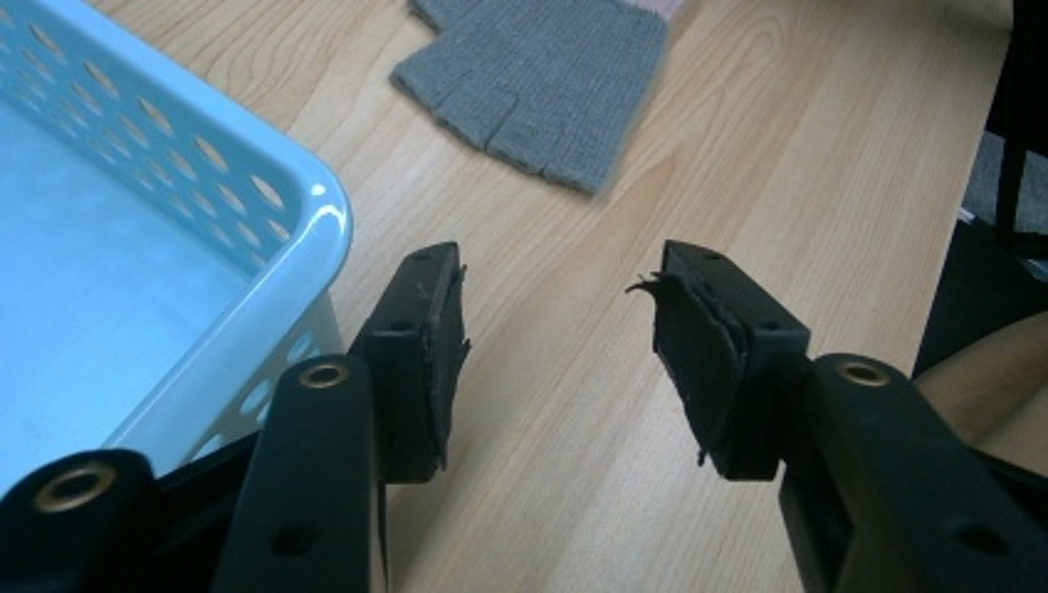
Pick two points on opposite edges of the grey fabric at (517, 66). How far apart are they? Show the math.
True span: about 8.7 cm
Edges: (439, 38), (637, 109)
Apparent span = sqrt((637 - 439)^2 + (109 - 38)^2) = 210 px
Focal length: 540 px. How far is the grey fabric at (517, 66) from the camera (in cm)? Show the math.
Depth = focal length * true span / apparent span = 540 * 8.7 / 210 = 22.4 cm
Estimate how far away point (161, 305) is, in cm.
16.3
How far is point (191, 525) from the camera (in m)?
0.06
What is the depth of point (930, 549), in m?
0.05
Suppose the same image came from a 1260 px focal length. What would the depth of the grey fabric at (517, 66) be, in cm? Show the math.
Depth = focal length * true span / apparent span = 1260 * 8.7 / 210 = 52.2 cm
